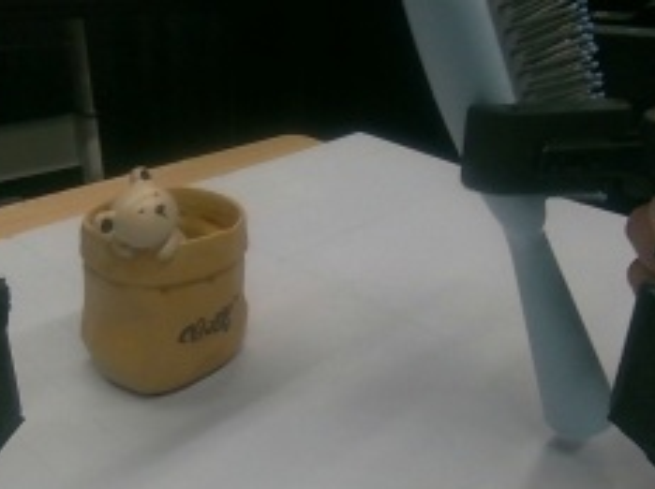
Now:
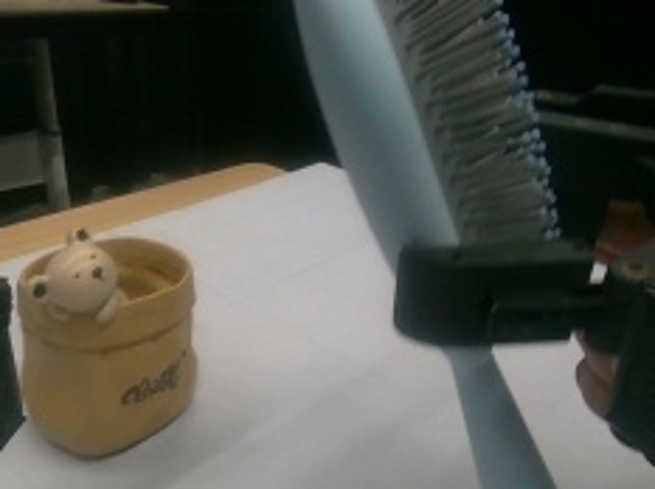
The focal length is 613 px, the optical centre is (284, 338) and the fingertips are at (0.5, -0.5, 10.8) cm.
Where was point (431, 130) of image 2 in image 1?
[496, 6]
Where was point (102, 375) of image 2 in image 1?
[161, 312]
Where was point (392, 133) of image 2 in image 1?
[461, 9]
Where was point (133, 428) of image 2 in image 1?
[189, 367]
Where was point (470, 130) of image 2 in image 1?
[530, 9]
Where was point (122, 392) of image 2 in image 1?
[179, 330]
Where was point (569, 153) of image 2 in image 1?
[622, 56]
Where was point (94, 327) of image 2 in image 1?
[155, 264]
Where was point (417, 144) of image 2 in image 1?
[483, 18]
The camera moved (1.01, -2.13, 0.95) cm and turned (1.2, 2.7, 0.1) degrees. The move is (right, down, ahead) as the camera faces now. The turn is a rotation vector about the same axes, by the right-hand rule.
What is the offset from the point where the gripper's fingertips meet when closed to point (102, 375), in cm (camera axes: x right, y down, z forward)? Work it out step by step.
Match in image 1: (161, 312)
Lens distortion: small
Without the rotation = (161, 312) rotated by (-1.2, -2.7, -0.1) degrees = (131, 325)
Shift in y = 325 − 375 = -50 px
Pixels from centre = 325 − 338 = -13 px
Depth = (focal length × move down − pixels from centre × move ahead) / shift = (613 × (-2.13) − (-13) × 0.95) / (-50) = (-1305.69 − (-12.35)) / (-50) = -1293.34 / (-50) = 25.9 cm
Right of the camera = (x − centre x) × depth / focal length = (102 − 284) × 25.9 / 613 = -7.7 cm
Down from the camera = (y − centre y) × depth / focal length = (375 − 338) × 25.9 / 613 = 1.6 cm
From the fingertips = (right, down, depth) − fingertips = (-7.7, 1.6, 25.9) − (0.5, -0.5, 10.8) = (-8.2, 2.1, 15.1) cm
Between the fingers? no
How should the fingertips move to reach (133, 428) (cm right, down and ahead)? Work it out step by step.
Match in image 1: (189, 367)
Lens distortion: small
Without the rotation = (189, 367) rotated by (-1.2, -2.7, -0.1) degrees = (159, 380)
Shift in y = 380 − 428 = -48 px
Pixels from centre = 380 − 338 = 42 px
Depth = (focal length × move down − pixels from centre × move ahead) / shift = (613 × (-2.13) − 42 × 0.95) / (-48) = (-1305.69 − 39.9) / (-48) = -1345.59 / (-48) = 28.0 cm
Right of the camera = (x − centre x) × depth / focal length = (133 − 284) × 28.0 / 613 = -6.9 cm
Down from the camera = (y − centre y) × depth / focal length = (428 − 338) × 28.0 / 613 = 4.1 cm
From the fingertips = (right, down, depth) − fingertips = (-6.9, 4.1, 28.0) − (0.5, -0.5, 10.8) = (-7.4, 4.6, 17.2) cm
Between the fingers? no
